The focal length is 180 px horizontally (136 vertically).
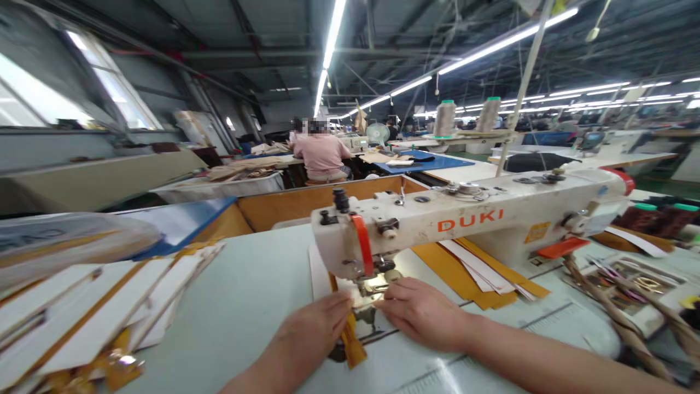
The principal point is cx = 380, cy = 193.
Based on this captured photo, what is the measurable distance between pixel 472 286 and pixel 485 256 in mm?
83

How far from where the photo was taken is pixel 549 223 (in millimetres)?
300

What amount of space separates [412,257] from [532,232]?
230 millimetres

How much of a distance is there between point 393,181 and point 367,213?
0.895 meters

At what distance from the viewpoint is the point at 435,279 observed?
12.89 inches

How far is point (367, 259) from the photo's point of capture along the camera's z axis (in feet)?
0.570

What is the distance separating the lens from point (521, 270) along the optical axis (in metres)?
0.342

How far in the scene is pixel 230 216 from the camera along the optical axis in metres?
0.852

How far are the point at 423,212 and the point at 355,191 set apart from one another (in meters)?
0.845

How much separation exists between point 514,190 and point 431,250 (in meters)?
0.233

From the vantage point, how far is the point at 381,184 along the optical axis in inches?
42.25

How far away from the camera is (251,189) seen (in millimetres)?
1252

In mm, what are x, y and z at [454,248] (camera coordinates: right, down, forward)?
(159, 156, 379)

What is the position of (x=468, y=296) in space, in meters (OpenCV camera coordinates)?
(0.144, 0.225, 0.290)

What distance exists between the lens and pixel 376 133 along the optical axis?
7.540ft

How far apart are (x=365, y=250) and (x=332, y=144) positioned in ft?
4.985

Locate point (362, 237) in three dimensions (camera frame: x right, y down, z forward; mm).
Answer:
(-17, 54, 164)

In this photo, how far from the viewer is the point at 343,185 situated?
1.021m
